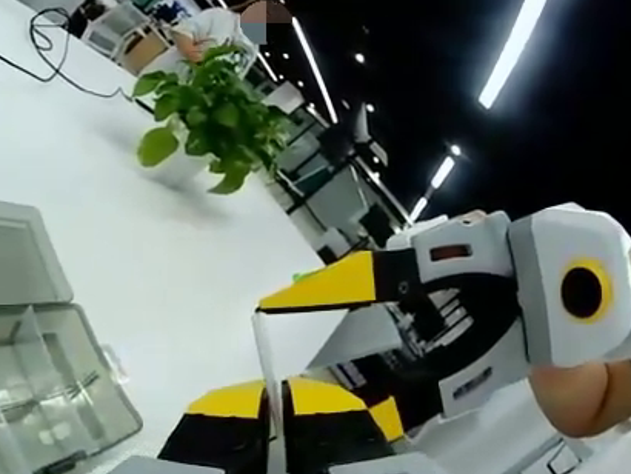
**How much extra depth does the spot at [420, 340] have over the spot at [220, 217]? Answer in a sentence.**
Along the optical axis, the spot at [420, 340] is offset behind the spot at [220, 217] by 242.9 cm.

**Estimate depth: the spot at [354, 128]. Answer in a sentence.**
From the viewpoint of this photo, the spot at [354, 128] is 206.9 cm away.

**How much further away from here is the spot at [514, 402] than the spot at [348, 277]? Answer in a sentence.**
Seen from the camera, the spot at [514, 402] lies further off than the spot at [348, 277] by about 169.8 cm.

**Range to the spot at [14, 385]? Answer in a sentence.**
Relative to the camera, the spot at [14, 385] sits at a depth of 14.1 cm.

**Distance of the spot at [520, 316] from the lens? Answer in a sentence.**
The distance between the lens and the spot at [520, 316] is 14.3 cm.

